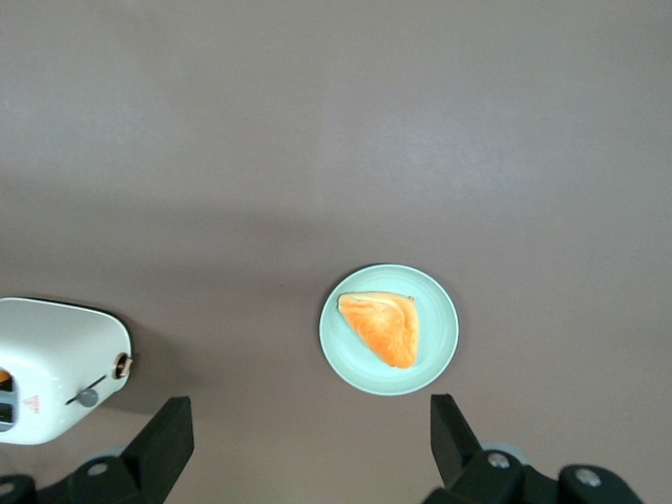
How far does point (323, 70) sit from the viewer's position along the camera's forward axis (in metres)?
0.556

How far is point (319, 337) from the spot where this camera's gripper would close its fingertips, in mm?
450

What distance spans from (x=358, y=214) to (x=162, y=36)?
37.0cm

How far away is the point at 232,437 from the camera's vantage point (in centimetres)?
65.3

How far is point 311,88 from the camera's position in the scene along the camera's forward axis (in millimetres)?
561

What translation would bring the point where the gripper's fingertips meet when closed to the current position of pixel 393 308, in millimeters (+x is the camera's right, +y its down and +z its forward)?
(85, 26, 424)

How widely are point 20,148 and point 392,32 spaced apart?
22.18 inches

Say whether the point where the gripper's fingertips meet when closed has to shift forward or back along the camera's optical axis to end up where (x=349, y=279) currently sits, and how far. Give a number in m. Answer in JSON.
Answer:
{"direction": "forward", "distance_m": 0.434}

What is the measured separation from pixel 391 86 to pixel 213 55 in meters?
0.251

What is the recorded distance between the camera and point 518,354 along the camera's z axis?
2.001ft

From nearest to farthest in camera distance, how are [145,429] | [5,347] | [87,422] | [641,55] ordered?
[145,429] → [5,347] → [641,55] → [87,422]

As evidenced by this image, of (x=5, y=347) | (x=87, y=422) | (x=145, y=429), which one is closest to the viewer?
(x=145, y=429)

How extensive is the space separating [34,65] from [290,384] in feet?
1.960

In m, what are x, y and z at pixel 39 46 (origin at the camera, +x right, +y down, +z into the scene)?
(-0.426, -0.292, 0.567)

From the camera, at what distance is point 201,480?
669 millimetres

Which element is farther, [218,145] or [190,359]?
[190,359]

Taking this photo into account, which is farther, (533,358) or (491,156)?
(533,358)

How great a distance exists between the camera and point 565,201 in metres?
0.570

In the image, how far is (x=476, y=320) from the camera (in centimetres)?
60.4

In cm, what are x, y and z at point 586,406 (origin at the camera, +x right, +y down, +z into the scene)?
(38.0, 23.8, 61.9)

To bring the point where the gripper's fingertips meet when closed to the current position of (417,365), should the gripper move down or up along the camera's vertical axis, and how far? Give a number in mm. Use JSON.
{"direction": "down", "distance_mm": 117}

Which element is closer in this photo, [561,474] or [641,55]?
[561,474]

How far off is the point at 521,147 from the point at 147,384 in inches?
26.45

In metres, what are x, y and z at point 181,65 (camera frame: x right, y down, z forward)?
(-0.224, -0.263, 0.563)

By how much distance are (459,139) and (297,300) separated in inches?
12.98

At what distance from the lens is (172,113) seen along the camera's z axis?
1.884 ft

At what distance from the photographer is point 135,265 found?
61.3 cm
